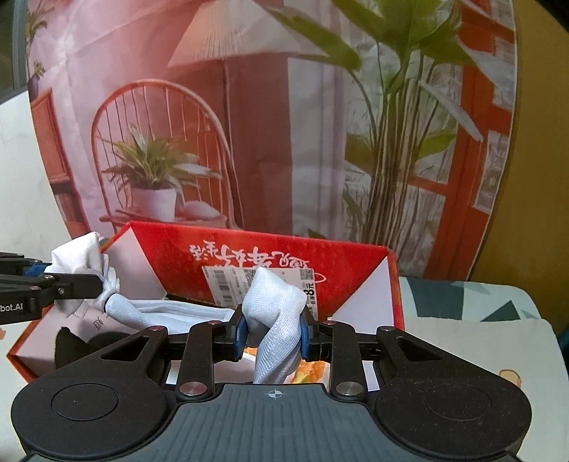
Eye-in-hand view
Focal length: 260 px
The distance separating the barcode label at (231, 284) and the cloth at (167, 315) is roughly 143 mm.
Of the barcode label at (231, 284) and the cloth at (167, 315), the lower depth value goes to the cloth.
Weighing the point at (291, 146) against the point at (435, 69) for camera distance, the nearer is the point at (435, 69).
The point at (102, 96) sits 445 mm from the camera.
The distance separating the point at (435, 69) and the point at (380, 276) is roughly 336 mm.
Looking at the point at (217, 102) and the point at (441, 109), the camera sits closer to the point at (441, 109).
